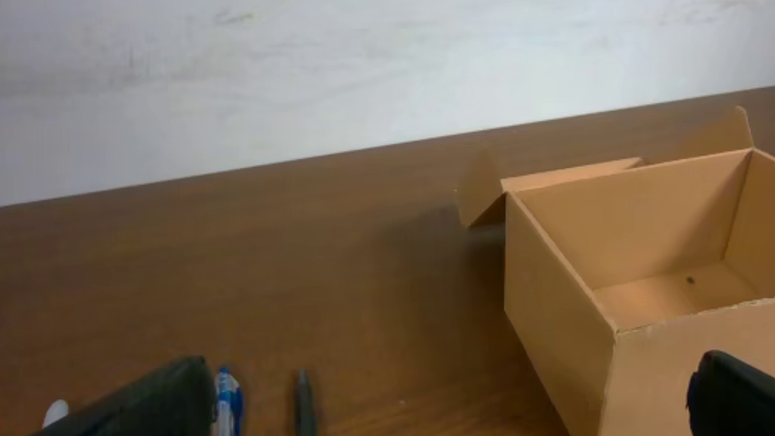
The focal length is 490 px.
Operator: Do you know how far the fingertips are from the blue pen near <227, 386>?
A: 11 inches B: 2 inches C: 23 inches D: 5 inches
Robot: A
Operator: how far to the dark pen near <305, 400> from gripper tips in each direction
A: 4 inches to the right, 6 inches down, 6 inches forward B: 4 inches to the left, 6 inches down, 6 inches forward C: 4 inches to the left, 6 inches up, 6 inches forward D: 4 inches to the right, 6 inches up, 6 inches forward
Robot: B
